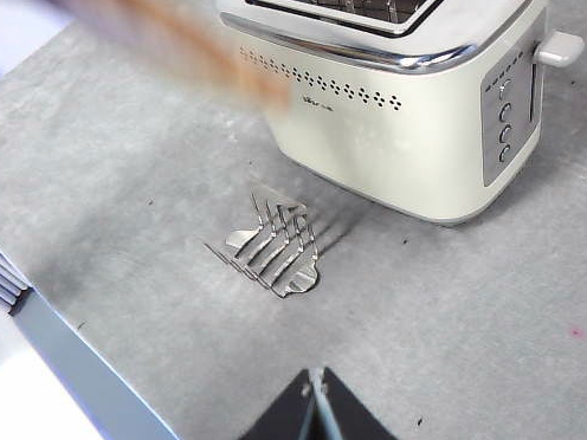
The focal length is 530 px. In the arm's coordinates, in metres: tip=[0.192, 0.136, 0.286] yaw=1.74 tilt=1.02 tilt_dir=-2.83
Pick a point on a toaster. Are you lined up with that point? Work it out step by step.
Toaster: pixel (401, 81)
Going straight down, the gripper lands: below the image
Gap right in the image: about 0.034 m
Gap up in the image: about 0.260 m
Image right, in the arm's axes = (cos(yaw), sin(yaw)) = (cos(1.74), sin(1.74)) = (-0.168, 0.986)
Image up, in the arm's axes = (-sin(yaw), cos(yaw)) = (-0.986, -0.168)
Move = gap right * image right + gap up * image up = 0.034 * (-0.168, 0.986) + 0.260 * (-0.986, -0.168) = (-0.262, -0.010) m
Goal = tip + move = (0.192, 0.136) + (-0.262, -0.010) = (-0.070, 0.126) m
Distance to move = sqrt((-0.262)^2 + (-0.010)^2) = 0.262 m
Lined up (within 0.02 m)? 0.262 >= 0.02, so no
